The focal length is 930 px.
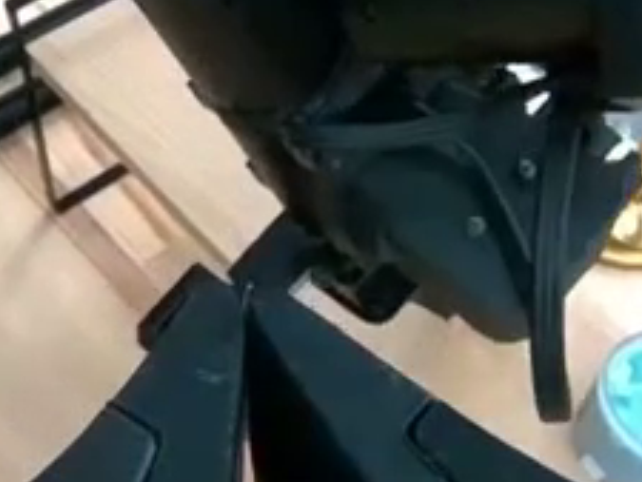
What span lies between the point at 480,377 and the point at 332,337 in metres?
0.31

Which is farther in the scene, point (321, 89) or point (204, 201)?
point (204, 201)

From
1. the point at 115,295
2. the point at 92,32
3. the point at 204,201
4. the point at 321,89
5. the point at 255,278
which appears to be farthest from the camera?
the point at 115,295

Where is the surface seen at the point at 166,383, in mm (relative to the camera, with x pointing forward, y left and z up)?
(78, 13, -12)

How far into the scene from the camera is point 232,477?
0.07 m

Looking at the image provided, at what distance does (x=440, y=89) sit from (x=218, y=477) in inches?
7.21

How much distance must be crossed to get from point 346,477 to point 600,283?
1.241 feet

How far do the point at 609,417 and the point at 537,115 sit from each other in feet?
0.52

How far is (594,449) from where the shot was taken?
0.37 m

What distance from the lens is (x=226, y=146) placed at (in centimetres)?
45.7

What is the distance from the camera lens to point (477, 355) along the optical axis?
403 mm

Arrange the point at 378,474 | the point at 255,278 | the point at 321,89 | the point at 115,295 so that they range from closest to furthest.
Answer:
the point at 378,474, the point at 321,89, the point at 255,278, the point at 115,295

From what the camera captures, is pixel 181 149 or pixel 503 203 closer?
pixel 503 203

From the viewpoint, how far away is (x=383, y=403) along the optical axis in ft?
0.26

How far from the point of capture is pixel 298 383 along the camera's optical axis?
8.2 cm

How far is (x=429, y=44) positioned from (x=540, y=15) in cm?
2.4

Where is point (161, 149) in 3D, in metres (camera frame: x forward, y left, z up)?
(0.453, 0.080, 0.045)

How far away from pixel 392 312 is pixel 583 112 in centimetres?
10.1

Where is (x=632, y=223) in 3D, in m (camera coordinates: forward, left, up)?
(0.439, -0.135, 0.009)

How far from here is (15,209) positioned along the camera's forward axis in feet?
1.98

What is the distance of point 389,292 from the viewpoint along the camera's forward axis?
0.30m

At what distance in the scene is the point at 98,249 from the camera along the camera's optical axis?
1.939ft
